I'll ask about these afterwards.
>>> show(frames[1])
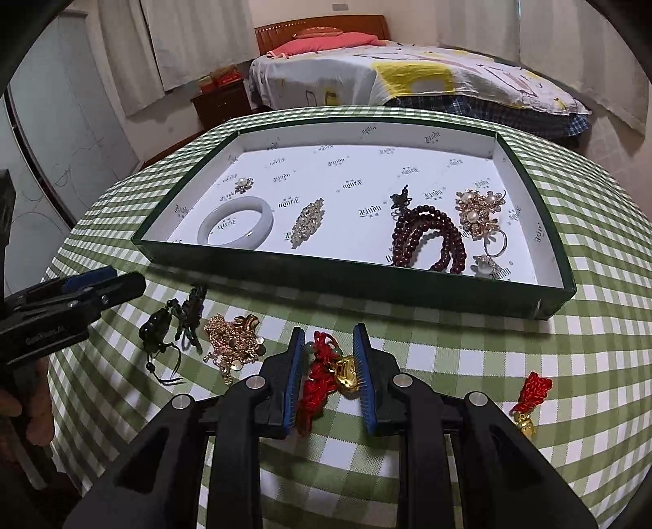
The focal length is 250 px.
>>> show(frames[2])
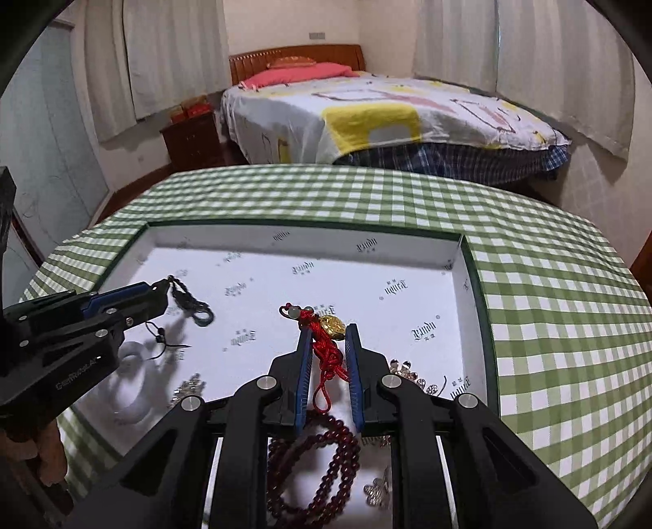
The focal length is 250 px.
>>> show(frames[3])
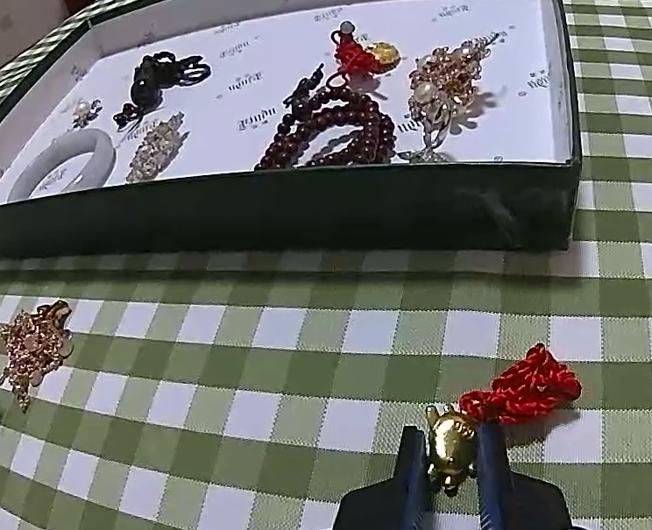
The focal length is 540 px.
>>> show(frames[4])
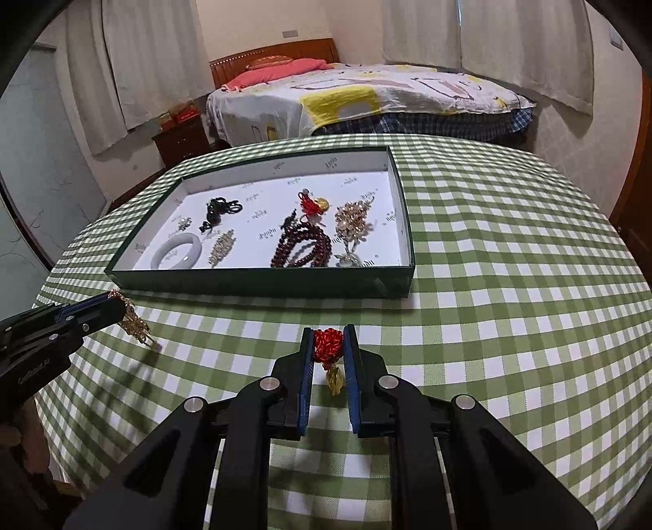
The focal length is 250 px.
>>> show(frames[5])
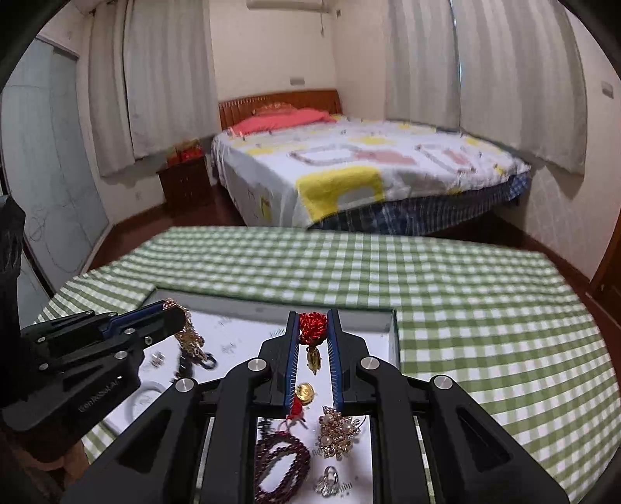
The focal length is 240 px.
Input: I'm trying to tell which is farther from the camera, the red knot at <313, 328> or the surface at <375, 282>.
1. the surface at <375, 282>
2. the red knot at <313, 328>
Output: 1. the surface at <375, 282>
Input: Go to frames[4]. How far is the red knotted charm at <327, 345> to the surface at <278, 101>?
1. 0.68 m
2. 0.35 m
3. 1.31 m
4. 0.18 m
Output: 1. 0.68 m
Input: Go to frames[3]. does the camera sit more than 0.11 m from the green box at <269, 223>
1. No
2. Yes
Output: 2. Yes
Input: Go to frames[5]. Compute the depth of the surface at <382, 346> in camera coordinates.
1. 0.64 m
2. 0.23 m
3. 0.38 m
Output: 2. 0.23 m
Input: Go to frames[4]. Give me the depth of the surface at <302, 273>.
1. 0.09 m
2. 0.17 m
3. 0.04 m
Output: 2. 0.17 m
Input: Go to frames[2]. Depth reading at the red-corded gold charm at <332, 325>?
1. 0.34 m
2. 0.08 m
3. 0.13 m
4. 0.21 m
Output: 3. 0.13 m
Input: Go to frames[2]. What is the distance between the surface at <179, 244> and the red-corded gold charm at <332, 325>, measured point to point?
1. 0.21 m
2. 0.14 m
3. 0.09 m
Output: 1. 0.21 m
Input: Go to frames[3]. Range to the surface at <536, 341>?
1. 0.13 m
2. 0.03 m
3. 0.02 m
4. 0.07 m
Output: 1. 0.13 m
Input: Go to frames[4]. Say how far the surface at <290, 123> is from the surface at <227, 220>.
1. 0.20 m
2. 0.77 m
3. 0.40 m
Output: 3. 0.40 m
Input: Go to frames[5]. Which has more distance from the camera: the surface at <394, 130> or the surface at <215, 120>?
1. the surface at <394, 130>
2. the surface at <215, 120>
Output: 2. the surface at <215, 120>
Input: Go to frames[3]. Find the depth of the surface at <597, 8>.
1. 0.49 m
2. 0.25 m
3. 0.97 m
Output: 2. 0.25 m
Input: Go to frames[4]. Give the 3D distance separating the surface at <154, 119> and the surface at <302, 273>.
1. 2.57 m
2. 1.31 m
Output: 1. 2.57 m
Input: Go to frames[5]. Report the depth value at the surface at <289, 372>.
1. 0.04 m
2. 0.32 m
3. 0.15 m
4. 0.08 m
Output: 4. 0.08 m
